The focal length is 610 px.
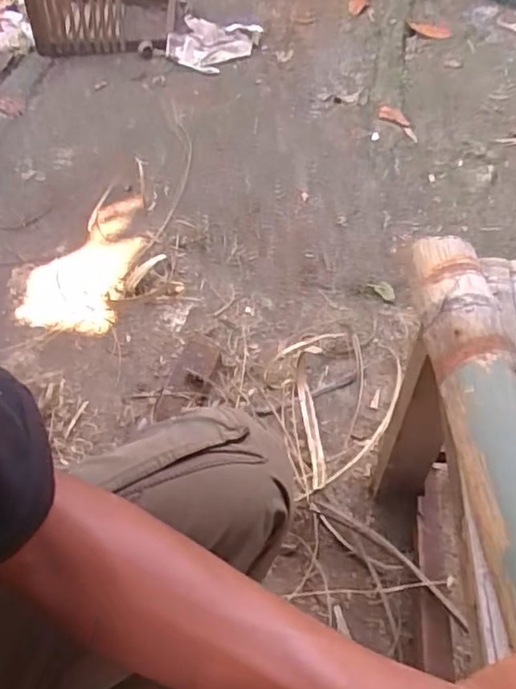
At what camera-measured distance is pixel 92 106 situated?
4.798 feet

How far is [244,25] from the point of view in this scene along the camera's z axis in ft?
5.362

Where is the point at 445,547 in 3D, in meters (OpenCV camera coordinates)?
(0.248, 0.267, 0.829)

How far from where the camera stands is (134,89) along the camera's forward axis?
150.4cm

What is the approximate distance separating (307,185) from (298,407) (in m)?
0.566

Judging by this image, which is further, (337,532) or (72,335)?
(72,335)

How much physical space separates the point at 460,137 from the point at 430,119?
12.0cm

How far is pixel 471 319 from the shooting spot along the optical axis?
0.452 meters

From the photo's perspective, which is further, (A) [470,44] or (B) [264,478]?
(A) [470,44]

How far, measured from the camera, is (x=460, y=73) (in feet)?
4.797

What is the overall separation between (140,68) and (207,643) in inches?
60.67

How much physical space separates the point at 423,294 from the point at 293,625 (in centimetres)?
26.5

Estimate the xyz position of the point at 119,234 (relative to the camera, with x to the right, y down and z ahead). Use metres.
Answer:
(-0.275, -0.219, 1.180)

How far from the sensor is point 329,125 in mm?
1369

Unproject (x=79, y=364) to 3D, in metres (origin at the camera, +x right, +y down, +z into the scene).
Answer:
(-0.299, 0.033, 1.006)

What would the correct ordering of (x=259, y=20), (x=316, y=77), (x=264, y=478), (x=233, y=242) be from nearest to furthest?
(x=264, y=478), (x=233, y=242), (x=316, y=77), (x=259, y=20)

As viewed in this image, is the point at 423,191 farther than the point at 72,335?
Yes

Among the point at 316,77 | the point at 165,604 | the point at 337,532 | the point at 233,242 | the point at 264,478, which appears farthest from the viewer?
the point at 316,77

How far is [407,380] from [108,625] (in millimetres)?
441

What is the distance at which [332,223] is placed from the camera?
3.927 ft

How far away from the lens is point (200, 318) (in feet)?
3.440

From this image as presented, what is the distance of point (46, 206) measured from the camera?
4.135 feet

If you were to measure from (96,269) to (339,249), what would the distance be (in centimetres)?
46.4
